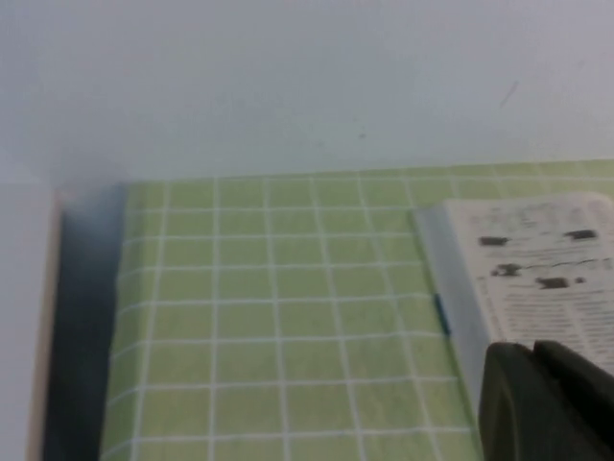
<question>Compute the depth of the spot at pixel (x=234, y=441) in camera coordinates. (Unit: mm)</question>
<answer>386 mm</answer>
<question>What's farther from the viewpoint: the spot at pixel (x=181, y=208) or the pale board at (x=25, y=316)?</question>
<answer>The spot at pixel (x=181, y=208)</answer>
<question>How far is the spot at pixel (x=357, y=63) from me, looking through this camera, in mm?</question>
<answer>546 mm</answer>
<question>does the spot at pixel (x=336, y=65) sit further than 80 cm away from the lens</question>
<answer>Nope</answer>
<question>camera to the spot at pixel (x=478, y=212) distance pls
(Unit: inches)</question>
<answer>22.1 in</answer>
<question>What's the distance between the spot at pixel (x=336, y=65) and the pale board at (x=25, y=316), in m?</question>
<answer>0.346 m</answer>
